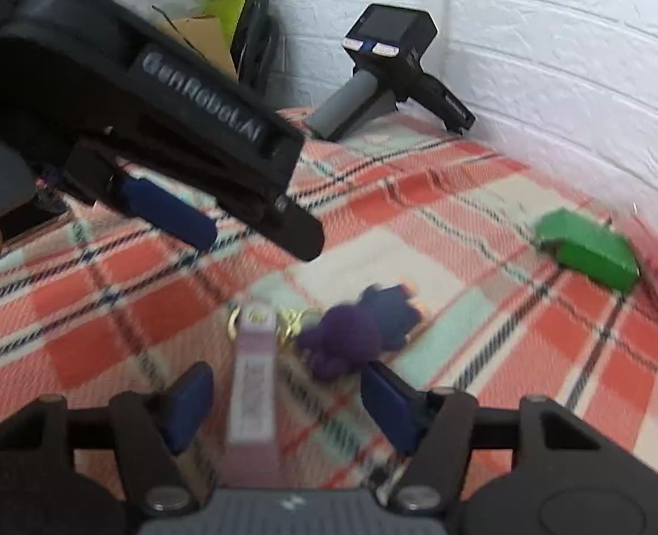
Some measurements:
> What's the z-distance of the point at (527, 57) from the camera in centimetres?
39.7 centimeters
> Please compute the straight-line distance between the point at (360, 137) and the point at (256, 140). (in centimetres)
34.3 centimeters
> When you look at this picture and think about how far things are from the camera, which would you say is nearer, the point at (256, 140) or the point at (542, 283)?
The point at (256, 140)
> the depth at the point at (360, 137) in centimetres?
42.1 centimeters
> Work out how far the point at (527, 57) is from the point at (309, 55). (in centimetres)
36.8 centimeters
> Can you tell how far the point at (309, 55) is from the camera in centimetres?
63.6 centimeters
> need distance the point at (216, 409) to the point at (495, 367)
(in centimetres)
12.3 centimeters
